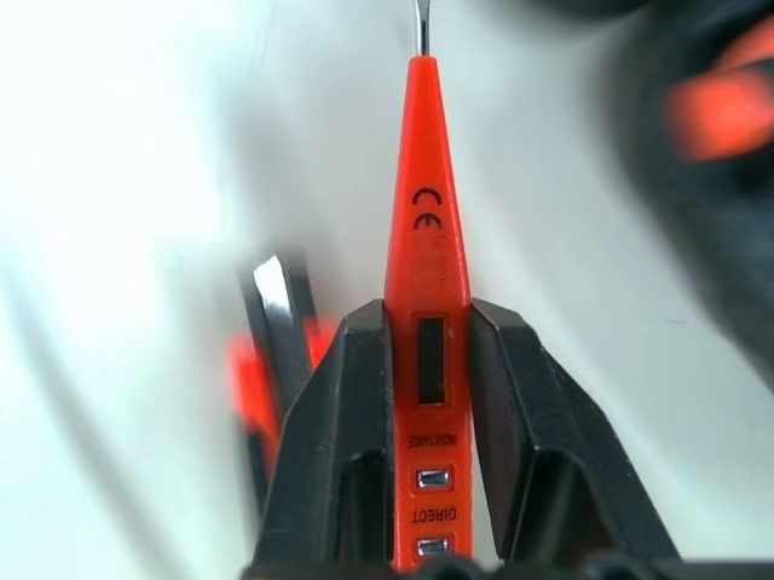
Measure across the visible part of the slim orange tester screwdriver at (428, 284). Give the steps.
Actual size ~ 1.6 cm
Endpoints: (384, 285), (468, 284)
Size in the image = sqrt((468 - 384)**2 + (285 - 284)**2) = 84 px
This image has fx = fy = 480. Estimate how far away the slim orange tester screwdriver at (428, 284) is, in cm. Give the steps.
Depth = focal length * actual size / size in the image = 480 * 1.6 / 84 = 9.1 cm
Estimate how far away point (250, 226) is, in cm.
14.1
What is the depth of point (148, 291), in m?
0.139
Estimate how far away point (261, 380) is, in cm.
13.5
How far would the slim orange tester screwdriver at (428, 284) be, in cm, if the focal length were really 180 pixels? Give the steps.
Depth = focal length * actual size / size in the image = 180 * 1.6 / 84 = 3.4 cm
